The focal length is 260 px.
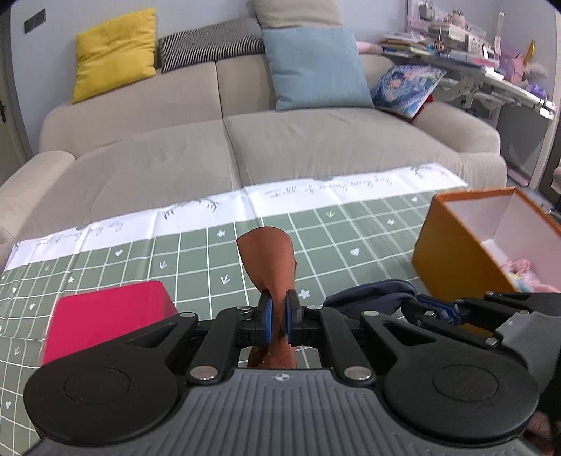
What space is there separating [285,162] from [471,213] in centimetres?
42.8

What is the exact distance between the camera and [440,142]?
0.760 metres

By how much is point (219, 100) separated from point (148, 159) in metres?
0.512

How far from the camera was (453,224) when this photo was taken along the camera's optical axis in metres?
0.242

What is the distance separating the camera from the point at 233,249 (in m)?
0.390

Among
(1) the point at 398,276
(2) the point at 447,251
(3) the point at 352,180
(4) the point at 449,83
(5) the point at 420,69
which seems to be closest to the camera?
(2) the point at 447,251

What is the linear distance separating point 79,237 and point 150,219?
0.576ft

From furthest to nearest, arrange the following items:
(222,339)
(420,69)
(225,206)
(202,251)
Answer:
(420,69) > (225,206) > (202,251) > (222,339)

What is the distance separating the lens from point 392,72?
97.8 centimetres

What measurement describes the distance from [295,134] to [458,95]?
3.443 feet

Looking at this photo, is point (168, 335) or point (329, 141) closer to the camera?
point (168, 335)

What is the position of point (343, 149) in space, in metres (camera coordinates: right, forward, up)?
(0.168, 0.655, 0.224)

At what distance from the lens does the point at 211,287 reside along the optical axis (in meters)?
0.337

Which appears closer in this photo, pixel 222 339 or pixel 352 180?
pixel 222 339

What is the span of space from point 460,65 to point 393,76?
0.339 meters

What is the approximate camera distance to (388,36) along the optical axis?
3.566ft

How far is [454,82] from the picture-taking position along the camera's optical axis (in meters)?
1.040

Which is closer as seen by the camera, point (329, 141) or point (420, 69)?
point (329, 141)

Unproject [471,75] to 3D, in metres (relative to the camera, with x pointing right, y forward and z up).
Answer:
(0.892, 0.800, 0.737)

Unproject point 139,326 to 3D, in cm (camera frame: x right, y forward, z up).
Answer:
(-10.1, 15.9, -6.6)

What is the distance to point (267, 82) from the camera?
3.316 ft

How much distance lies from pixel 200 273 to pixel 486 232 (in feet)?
1.537

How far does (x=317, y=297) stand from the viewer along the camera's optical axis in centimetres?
31.5
